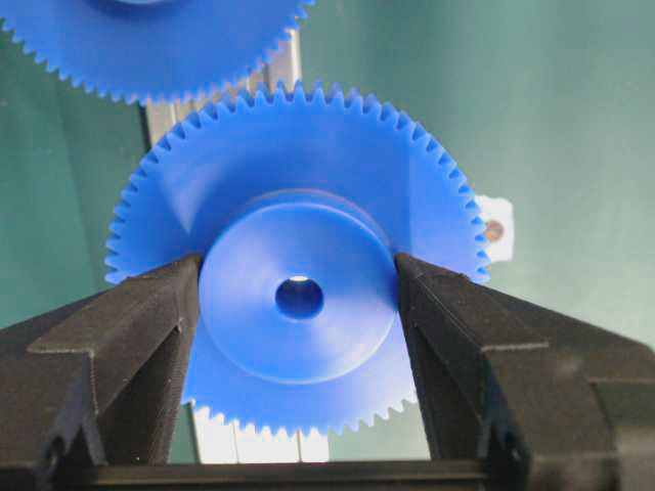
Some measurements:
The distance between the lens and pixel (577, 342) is 100 millimeters.
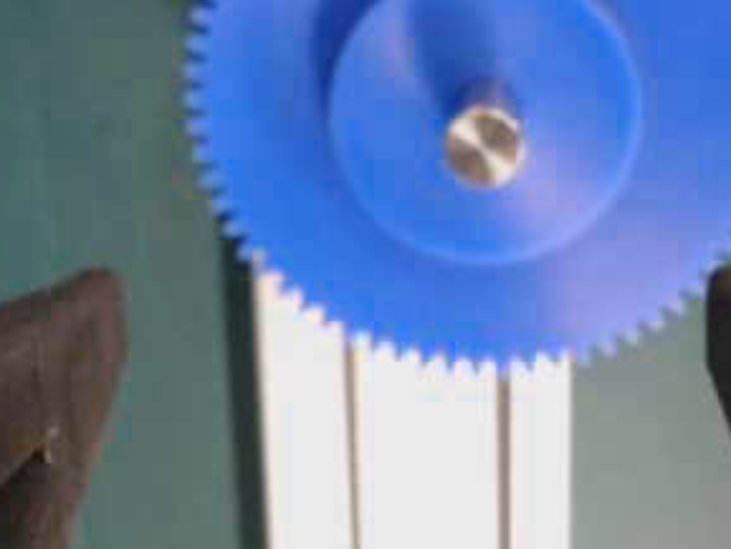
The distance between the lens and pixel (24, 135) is 330 millimeters.
